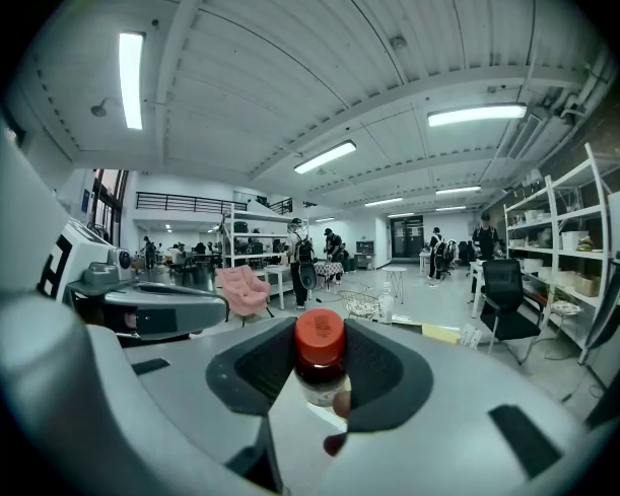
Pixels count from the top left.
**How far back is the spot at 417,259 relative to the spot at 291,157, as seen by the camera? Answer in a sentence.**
The offset in depth of the spot at 417,259 relative to the spot at 291,157 is 2.23 m.

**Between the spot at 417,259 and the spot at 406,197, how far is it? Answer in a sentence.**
The straight-line distance between the spot at 406,197 and the spot at 417,259 is 2.40 m.

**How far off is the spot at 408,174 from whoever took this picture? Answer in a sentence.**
The spot at 408,174 sits 3.20 m from the camera.

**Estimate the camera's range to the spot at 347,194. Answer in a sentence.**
The depth of the spot at 347,194 is 4.95 m.

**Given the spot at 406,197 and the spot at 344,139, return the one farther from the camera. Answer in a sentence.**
Ranking the spot at 406,197 and the spot at 344,139 by depth, the farther comes out as the spot at 406,197.

